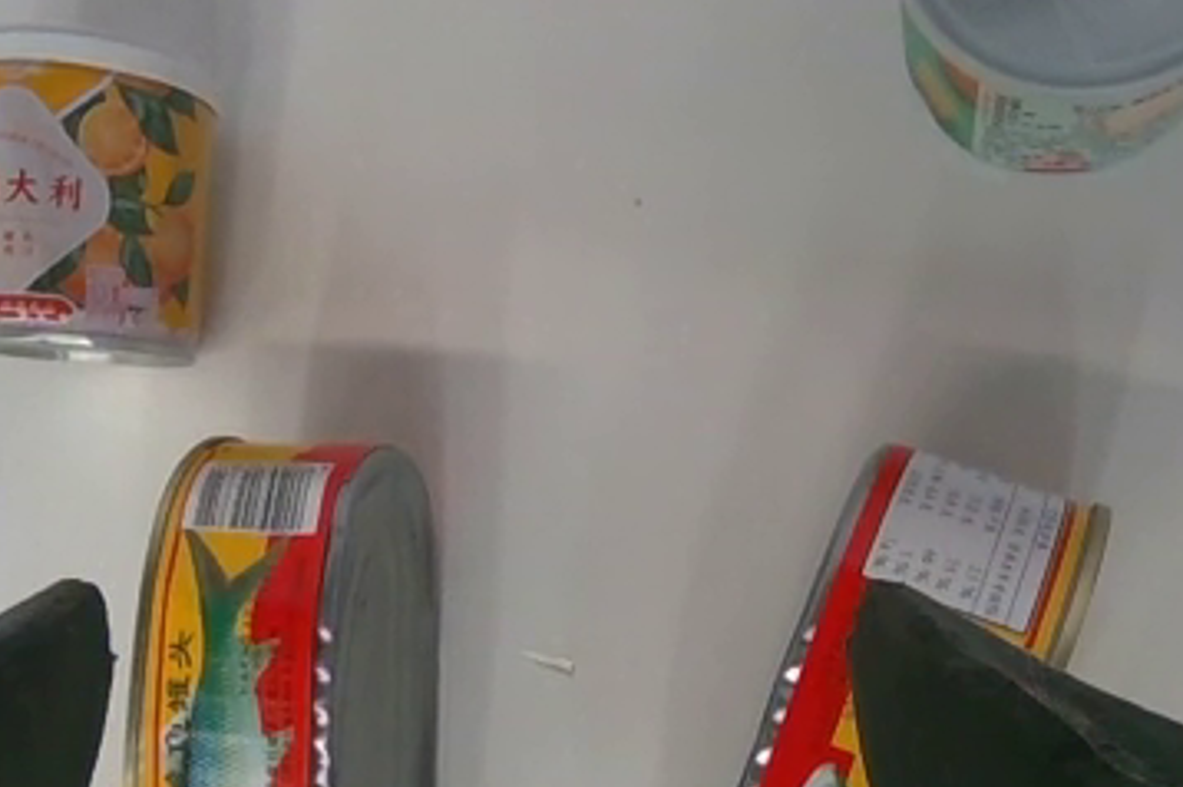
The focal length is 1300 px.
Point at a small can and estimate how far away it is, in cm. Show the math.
Location: (74, 170)
Endpoints: (64, 359), (82, 35)
Size in the image = sqrt((82 - 64)**2 + (359 - 35)**2) = 324 px
Real size ~ 7.6 cm
Depth = focal length * real size / size in the image = 1300 * 7.6 / 324 = 30.5 cm
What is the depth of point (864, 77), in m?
0.301
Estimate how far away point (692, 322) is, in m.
0.310
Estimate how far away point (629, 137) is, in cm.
31.7
